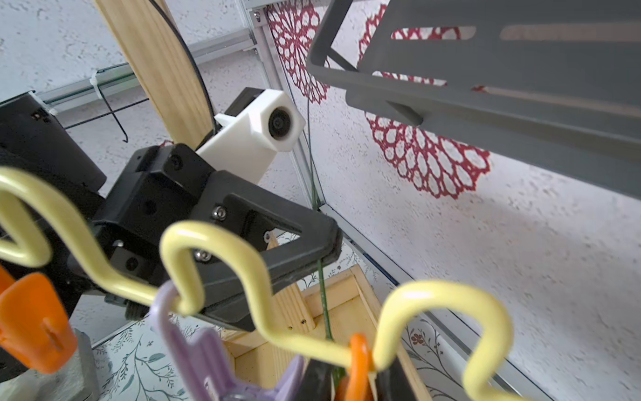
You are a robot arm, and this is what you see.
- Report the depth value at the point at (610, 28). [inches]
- 4.4 in.
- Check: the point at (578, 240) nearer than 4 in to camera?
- No.
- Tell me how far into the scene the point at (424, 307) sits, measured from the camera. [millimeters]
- 68 mm.
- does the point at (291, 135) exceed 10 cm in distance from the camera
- Yes.
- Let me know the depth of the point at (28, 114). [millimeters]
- 171 mm.
